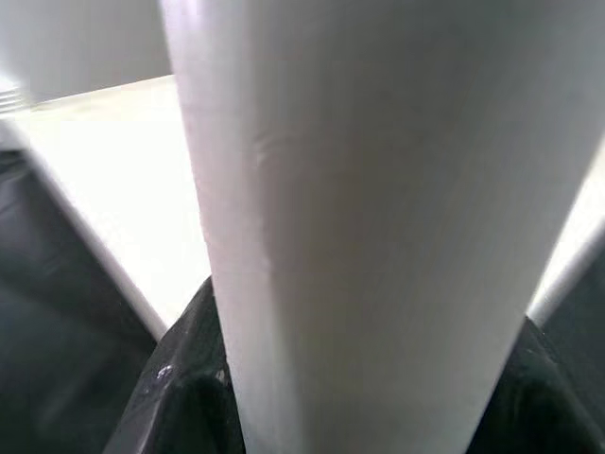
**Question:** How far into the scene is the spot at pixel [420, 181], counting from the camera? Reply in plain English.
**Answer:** It's roughly 4.7 centimeters from the lens.

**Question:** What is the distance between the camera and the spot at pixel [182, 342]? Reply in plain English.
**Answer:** The depth is 6.2 centimeters.

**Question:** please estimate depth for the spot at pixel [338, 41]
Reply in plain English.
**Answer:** Maybe 4.1 centimeters.

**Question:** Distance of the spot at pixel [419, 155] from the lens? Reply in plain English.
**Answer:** Its depth is about 4.6 centimeters.

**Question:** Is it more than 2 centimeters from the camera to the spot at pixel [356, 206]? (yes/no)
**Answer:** Yes

